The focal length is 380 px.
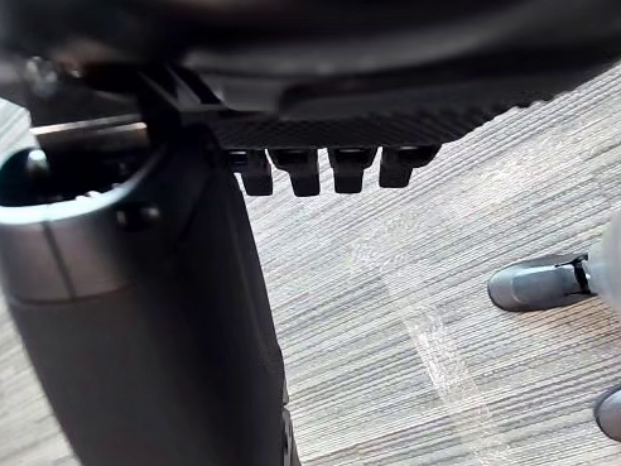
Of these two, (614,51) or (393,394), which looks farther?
(393,394)

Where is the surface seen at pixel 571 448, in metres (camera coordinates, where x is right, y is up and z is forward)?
(0.336, -0.279, 0.488)

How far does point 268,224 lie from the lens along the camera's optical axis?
669mm

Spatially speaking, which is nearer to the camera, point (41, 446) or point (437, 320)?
point (437, 320)

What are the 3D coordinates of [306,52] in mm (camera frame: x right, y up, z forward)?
(0, 22, 46)

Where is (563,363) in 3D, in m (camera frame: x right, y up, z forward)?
(0.329, -0.169, 0.495)

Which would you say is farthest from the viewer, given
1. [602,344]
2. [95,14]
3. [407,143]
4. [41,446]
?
[41,446]

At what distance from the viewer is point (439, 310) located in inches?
21.82

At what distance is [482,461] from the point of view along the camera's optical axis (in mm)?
525

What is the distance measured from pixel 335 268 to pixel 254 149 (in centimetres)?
53.5

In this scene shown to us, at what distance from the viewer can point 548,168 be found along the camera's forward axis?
51.1 cm

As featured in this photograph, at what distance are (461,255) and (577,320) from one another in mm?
160

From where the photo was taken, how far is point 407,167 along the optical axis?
0.139 meters

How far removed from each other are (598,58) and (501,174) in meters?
0.536

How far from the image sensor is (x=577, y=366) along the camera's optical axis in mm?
488

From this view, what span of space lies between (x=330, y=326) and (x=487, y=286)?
0.243 metres

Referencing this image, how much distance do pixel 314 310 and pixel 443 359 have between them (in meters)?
0.207

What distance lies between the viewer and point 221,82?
50 mm

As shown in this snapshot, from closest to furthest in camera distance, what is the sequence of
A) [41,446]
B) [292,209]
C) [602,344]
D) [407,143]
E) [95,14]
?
1. [95,14]
2. [407,143]
3. [602,344]
4. [292,209]
5. [41,446]

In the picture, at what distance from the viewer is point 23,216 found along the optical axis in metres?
0.040

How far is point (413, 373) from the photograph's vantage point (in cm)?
56.3

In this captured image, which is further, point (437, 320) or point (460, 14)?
point (437, 320)

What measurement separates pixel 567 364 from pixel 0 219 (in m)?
0.607
